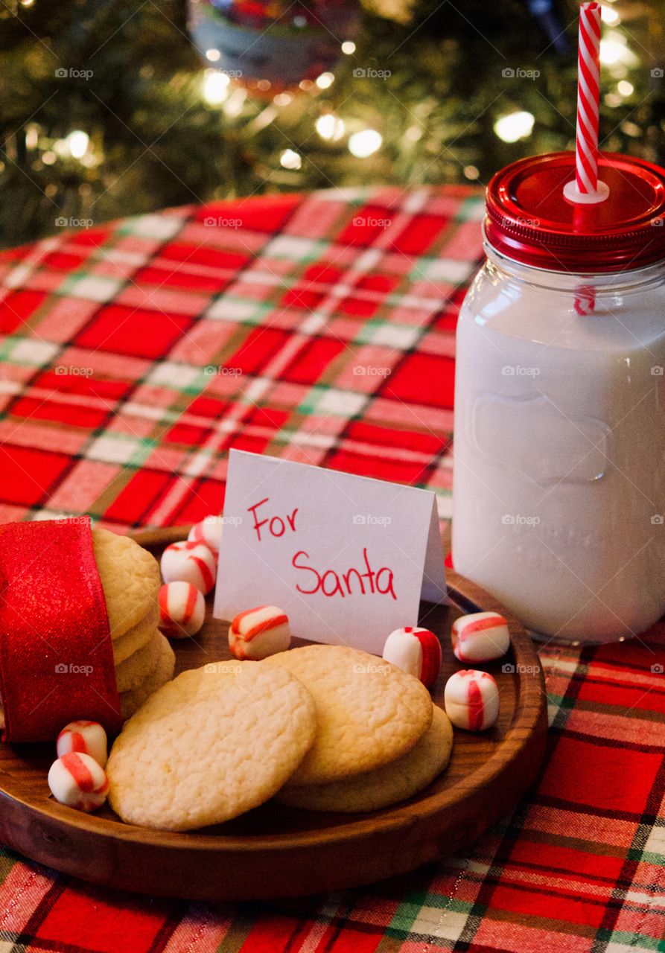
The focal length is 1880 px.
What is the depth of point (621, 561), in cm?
71.0
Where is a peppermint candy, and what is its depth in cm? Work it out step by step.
Position in the image: (415, 653)
Endpoints: (391, 633), (438, 672)
Apparent span = sqrt((438 - 391)^2 + (672 - 633)^2) = 61 px
Physical span: about 2.2 cm
Distance from the camera = focal length * physical span / apparent span = 1880 * 2.2 / 61 = 67.8 cm
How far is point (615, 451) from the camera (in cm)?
68.9
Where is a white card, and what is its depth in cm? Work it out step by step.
Position in the image: (327, 551)
Endpoints: (224, 520), (445, 585)
Apparent span = sqrt((445 - 224)^2 + (585 - 520)^2) = 230 px
Physical span: about 8.6 cm
Distance from the camera = focal length * physical span / apparent span = 1880 * 8.6 / 230 = 70.3 cm
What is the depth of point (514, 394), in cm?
69.2
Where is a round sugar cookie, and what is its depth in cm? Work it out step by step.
Position in the image: (210, 748)
Endpoints: (111, 802), (309, 695)
Apparent span = sqrt((309 - 111)^2 + (802 - 695)^2) = 225 px
Physical span: about 7.4 cm
Distance from the camera = focal length * physical span / apparent span = 1880 * 7.4 / 225 = 61.8 cm
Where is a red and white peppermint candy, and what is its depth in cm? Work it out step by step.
Position in the image: (259, 633)
Endpoints: (228, 645), (288, 620)
Apparent span = sqrt((288 - 228)^2 + (645 - 620)^2) = 65 px
Physical span: about 2.3 cm
Distance from the camera = focal length * physical span / apparent span = 1880 * 2.3 / 65 = 66.5 cm
